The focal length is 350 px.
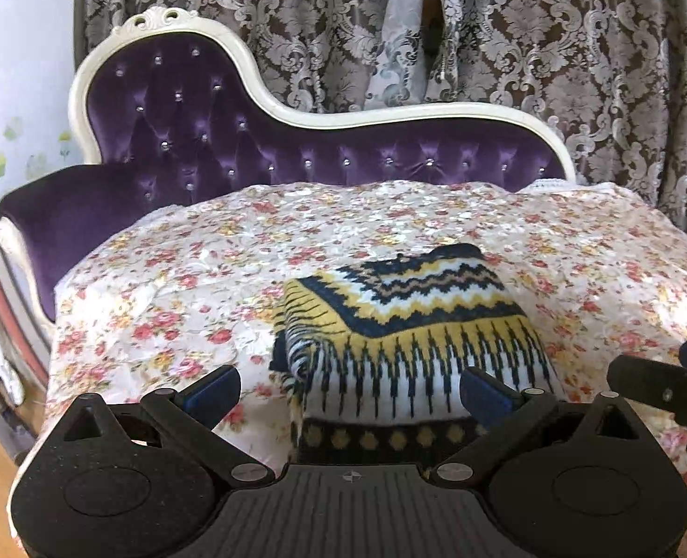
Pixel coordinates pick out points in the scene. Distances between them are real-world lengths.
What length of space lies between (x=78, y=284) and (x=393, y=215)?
53.6 cm

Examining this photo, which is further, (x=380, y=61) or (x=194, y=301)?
(x=380, y=61)

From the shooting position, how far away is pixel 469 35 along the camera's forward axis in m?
0.60

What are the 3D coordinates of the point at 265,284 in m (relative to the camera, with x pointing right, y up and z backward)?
(-0.089, -0.006, -0.394)

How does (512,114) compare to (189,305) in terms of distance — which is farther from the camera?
(512,114)

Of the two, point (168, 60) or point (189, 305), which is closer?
point (189, 305)

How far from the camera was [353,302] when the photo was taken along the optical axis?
0.918 feet

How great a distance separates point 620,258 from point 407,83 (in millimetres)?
563

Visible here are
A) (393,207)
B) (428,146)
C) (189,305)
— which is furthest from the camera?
(428,146)

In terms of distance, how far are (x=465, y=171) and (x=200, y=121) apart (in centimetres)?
62.0

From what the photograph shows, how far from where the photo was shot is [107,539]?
0.111ft

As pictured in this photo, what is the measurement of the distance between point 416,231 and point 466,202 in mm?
188

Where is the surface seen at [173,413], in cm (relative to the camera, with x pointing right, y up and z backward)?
(-4.5, -3.5, -7.8)

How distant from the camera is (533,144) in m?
0.69

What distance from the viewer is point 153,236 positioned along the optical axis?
55.0 cm

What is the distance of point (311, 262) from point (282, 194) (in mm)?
295

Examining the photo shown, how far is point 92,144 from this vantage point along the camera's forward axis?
59.4 cm

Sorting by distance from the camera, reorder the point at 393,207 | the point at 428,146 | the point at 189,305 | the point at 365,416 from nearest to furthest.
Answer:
the point at 365,416 → the point at 189,305 → the point at 393,207 → the point at 428,146

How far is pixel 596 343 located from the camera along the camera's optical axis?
0.28 metres

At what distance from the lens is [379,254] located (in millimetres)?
442

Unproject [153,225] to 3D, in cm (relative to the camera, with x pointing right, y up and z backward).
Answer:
(-36.3, 10.4, -59.0)

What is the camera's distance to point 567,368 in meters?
0.24

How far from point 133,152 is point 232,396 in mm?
772
